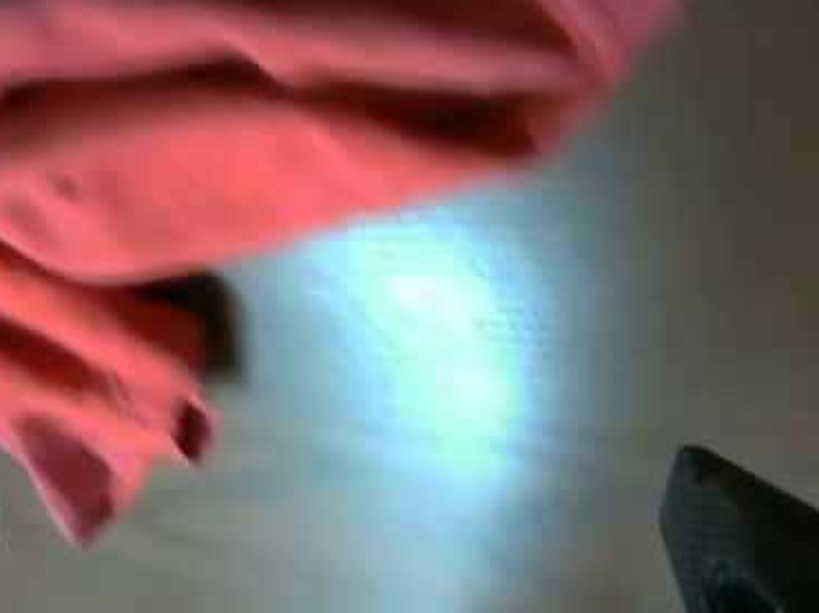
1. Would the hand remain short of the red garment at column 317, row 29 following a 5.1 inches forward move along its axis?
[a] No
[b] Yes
a
